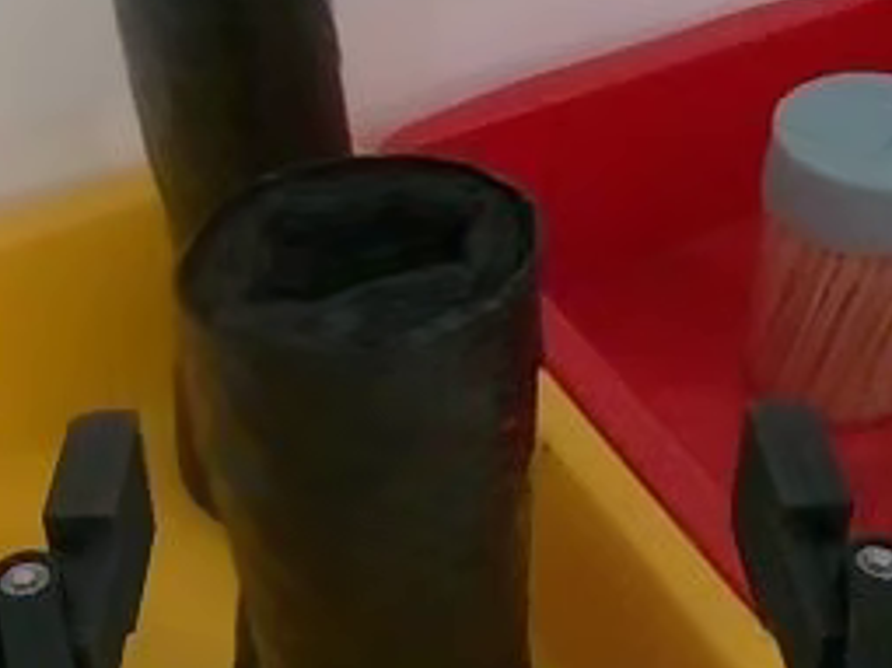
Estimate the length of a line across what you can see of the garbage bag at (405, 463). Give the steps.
Physical span ~ 4.5 cm
Edge pixels: (204, 463), (526, 463)
Span in the image = 526 - 204 = 322 px
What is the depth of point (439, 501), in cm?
18.5
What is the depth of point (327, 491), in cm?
18.2
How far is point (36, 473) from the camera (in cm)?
38.4
